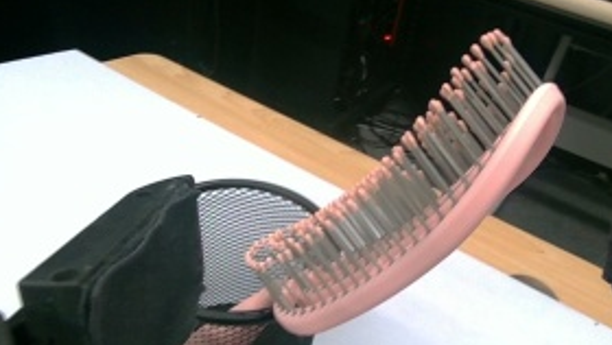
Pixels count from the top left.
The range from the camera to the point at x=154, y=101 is 50.8cm.
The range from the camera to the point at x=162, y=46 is 152.7cm.
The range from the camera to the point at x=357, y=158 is 50.6cm.
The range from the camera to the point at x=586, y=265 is 40.8cm.
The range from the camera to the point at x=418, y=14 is 186.1cm.
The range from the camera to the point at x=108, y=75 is 54.1cm.
